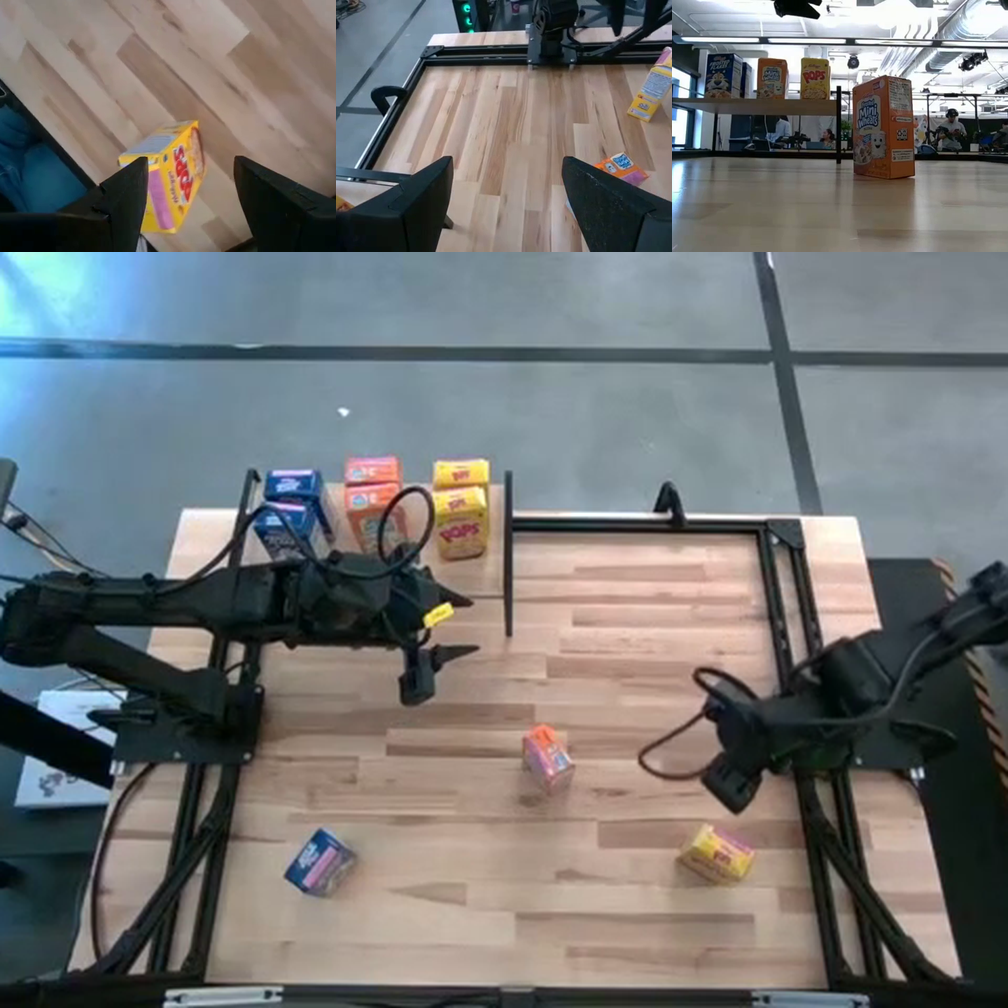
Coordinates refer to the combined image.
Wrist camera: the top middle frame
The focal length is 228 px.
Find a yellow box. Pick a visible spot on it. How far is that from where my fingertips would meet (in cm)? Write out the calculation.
Where the fingertips would meet: at (511, 167), depth ≈ 11.0 cm
Yellow box: at (660, 84), depth ≈ 38.9 cm
Ahead = object depth − fingertip depth = 38.9 − 11.0 = 27.9 cm
Right of the fingertips ≈ 28.6 cm
Down from the fingertips ≈ -9.5 cm
Total distance = √(ahead² + right² + down²) = √(27.9² + 28.6² + (-9.5)²) = 41.1 cm
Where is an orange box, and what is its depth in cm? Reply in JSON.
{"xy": [622, 168], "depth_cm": 27.5}
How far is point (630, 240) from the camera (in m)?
0.062
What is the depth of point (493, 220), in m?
0.377
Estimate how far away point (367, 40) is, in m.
2.805
